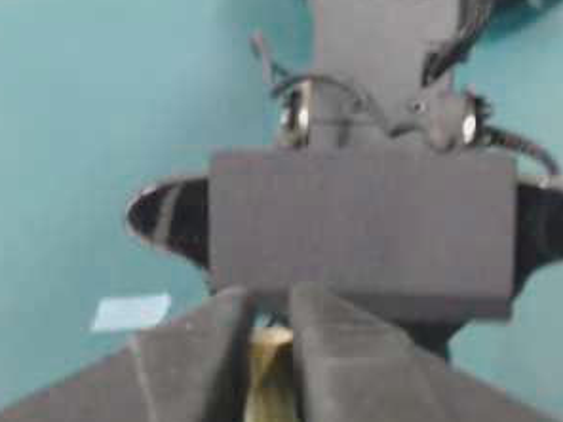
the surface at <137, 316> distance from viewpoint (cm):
47
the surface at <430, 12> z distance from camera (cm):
34
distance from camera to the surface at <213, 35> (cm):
64
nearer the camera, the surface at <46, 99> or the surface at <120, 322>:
surface at <120, 322>
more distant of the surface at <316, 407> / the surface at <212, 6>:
surface at <212, 6>
